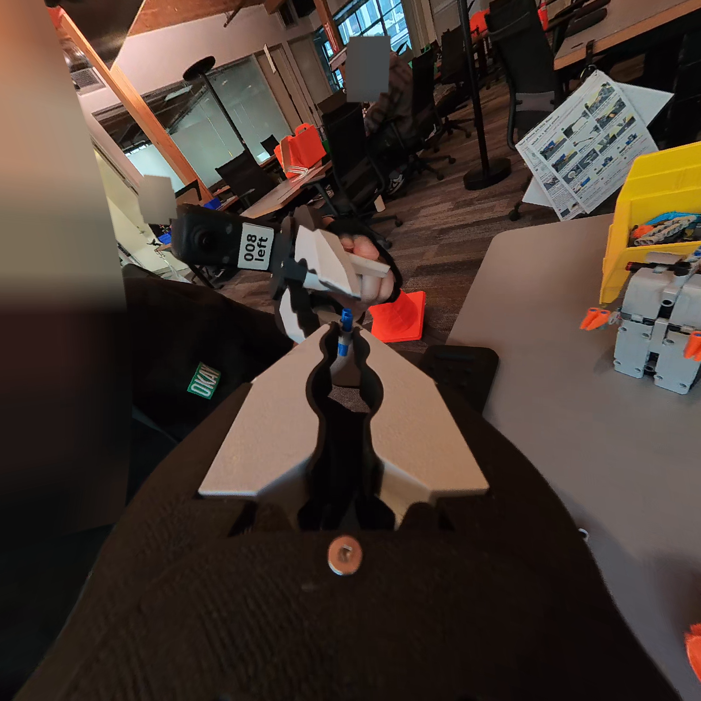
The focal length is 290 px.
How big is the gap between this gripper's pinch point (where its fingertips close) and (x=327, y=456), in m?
0.258

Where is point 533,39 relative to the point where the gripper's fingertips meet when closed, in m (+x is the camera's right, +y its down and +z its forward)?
(0.790, -1.324, 1.113)

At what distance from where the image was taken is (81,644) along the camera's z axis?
0.044 metres

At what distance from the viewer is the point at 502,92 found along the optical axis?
4.452 meters

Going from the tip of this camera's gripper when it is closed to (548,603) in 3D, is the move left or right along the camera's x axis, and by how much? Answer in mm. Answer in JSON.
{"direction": "right", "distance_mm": 32}

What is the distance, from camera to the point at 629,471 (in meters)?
0.249

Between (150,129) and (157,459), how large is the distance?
16.372 feet

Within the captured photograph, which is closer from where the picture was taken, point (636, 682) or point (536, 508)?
point (636, 682)

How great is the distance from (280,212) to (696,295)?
2.714 meters

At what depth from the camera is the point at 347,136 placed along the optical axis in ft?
6.709

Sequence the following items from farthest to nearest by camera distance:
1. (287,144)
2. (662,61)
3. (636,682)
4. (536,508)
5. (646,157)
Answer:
(287,144), (662,61), (646,157), (536,508), (636,682)

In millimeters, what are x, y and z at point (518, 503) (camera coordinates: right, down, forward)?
(35, 32, 62)

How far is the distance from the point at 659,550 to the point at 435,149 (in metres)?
4.619

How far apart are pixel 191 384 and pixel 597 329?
0.465 meters

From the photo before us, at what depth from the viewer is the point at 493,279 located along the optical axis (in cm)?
50.0

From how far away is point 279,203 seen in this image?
7.111 ft

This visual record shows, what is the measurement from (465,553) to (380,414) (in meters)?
0.039

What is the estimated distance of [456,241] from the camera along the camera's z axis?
80.80 inches

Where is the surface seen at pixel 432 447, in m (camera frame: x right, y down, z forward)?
(0.021, 0.024, 0.074)

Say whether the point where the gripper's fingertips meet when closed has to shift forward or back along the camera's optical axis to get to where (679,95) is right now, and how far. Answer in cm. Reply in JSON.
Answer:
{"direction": "forward", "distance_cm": 86.7}

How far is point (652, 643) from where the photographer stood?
18.6 centimetres

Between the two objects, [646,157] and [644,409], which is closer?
[644,409]

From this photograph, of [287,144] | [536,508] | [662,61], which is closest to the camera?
[536,508]

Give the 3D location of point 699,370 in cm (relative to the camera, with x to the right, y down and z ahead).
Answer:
(31.8, 1.8, 26.8)

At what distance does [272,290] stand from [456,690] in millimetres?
263

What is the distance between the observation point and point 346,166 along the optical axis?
215.2cm

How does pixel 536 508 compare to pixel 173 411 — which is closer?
pixel 536 508
